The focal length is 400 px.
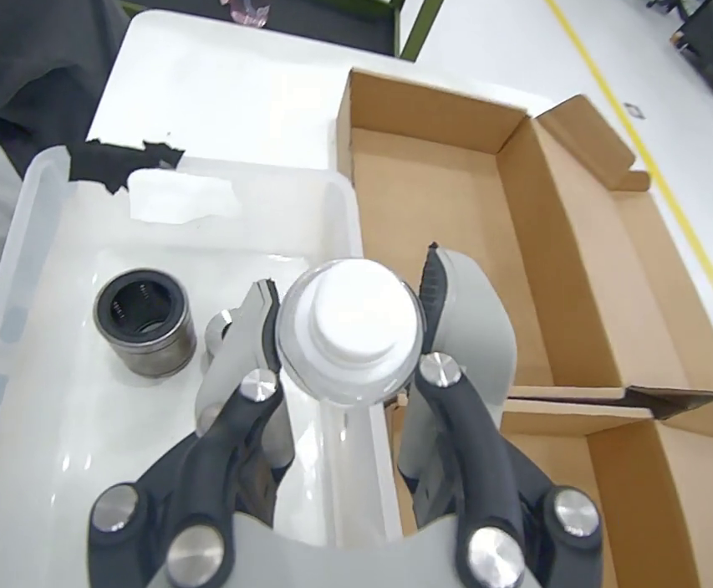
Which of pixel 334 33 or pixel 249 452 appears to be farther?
pixel 334 33

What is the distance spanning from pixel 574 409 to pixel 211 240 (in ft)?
1.019

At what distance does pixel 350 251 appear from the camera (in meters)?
0.265

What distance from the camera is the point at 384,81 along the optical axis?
40.5 cm

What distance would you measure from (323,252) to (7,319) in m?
0.210

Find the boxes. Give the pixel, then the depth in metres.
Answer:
(578, 293), 0.357 metres

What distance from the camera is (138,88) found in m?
0.404

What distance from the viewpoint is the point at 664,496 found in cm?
28.3

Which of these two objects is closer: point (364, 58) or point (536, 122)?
point (536, 122)

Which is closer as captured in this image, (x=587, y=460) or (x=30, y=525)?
(x=30, y=525)

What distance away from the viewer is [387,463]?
0.685ft

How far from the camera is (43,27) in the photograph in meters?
0.409

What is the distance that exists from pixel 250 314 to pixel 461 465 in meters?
0.068

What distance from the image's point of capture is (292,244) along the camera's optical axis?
13.71 inches

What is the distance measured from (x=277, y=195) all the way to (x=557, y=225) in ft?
0.902

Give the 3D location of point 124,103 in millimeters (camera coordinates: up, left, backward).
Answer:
(189, 232, -391)

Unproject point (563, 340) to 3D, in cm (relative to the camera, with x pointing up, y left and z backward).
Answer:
(-4.3, -19.0, -36.4)

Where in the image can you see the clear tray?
(5,293)

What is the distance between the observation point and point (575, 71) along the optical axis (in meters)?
2.065
